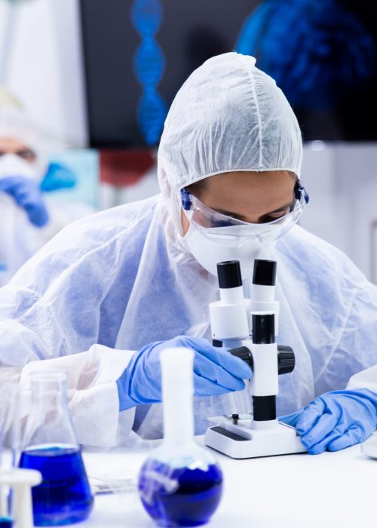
camera proximity the glass beaker located at (55, 455) vs the microscope	glass beaker
the white face mask located at (229, 251) to point (53, 449) depth separation (m)	0.4
nearer the camera, the blue latex glove located at (204, 372) or the glass laboratory glassware located at (179, 456)	glass laboratory glassware
range to point (305, 302) (m)	1.9
distance between the white face mask located at (229, 251) and the microscope located at (262, 359) (m)	0.2
point (176, 305) camera range (m)	1.8
depth reading for point (100, 379) (m)	1.6
